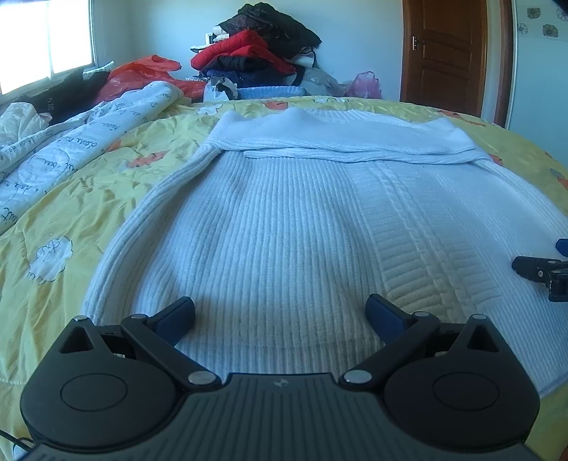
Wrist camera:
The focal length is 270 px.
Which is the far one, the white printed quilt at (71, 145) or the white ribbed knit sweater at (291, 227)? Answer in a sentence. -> I think the white printed quilt.
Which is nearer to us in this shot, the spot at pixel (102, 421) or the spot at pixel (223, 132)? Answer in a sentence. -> The spot at pixel (102, 421) is in front.
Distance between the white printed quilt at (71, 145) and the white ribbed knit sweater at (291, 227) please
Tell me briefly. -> 0.445 metres
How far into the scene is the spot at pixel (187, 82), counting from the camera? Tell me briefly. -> Close to 0.824 metres.
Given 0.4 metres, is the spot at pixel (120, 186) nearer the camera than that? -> yes
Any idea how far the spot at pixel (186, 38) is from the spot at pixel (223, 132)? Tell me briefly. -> About 2.480 metres apart.
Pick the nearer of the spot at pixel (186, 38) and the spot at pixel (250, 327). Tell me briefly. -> the spot at pixel (250, 327)
